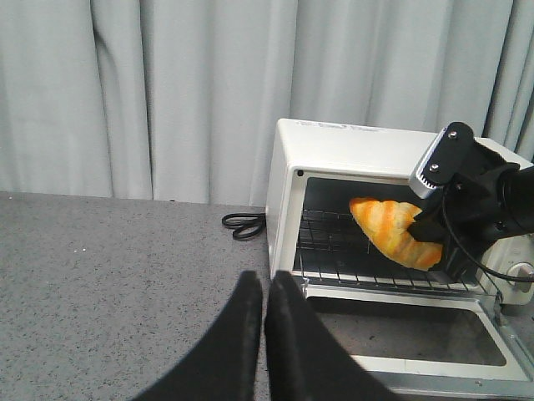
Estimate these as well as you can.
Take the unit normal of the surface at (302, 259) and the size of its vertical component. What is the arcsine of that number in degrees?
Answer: 78
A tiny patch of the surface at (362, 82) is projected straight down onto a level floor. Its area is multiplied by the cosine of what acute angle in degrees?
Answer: 88
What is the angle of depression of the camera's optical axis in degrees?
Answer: 27
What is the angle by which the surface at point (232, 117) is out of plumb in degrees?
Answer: 1
